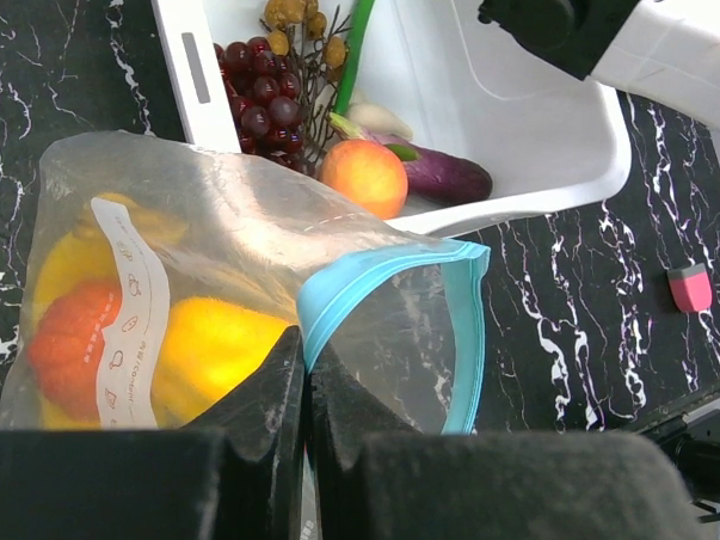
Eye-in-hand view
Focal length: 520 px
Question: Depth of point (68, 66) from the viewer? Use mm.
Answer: around 353 millimetres

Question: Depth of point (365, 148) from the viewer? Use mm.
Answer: around 377 millimetres

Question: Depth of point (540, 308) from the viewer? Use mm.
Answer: around 532 millimetres

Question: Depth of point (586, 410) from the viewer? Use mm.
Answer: around 541 millimetres

